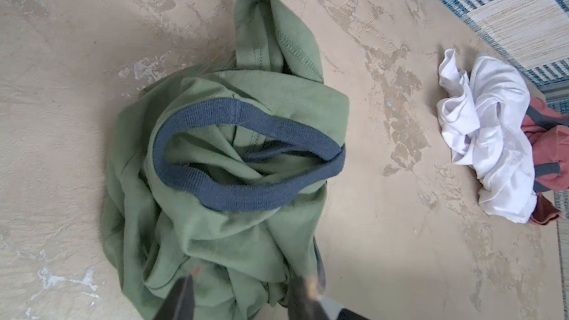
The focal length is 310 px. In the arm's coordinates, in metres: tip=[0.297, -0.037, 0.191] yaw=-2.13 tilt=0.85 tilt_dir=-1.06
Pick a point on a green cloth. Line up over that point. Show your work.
Green cloth: at (238, 270)
Spot straight below the gripper: (141, 246)
Error right in the picture ≈ 0.056 m
Error up in the picture ≈ -0.014 m
Picture right, in the arm's axes = (cos(yaw), sin(yaw)) = (cos(-2.13), sin(-2.13)) = (-0.531, -0.848)
Picture up, in the arm's axes = (-sin(yaw), cos(yaw)) = (0.848, -0.531)
Move = error right · picture right + error up · picture up = 0.056 · (-0.531, -0.848) + (-0.014) · (0.848, -0.531) = (-0.042, -0.040) m
Target = tip + move = (0.297, -0.037) + (-0.042, -0.040) = (0.255, -0.077) m
Distance to move = √((-0.042)² + (-0.040)²) = 0.058 m
Lined up before moving (within 0.02 m)? 0.058 ≥ 0.02, so no
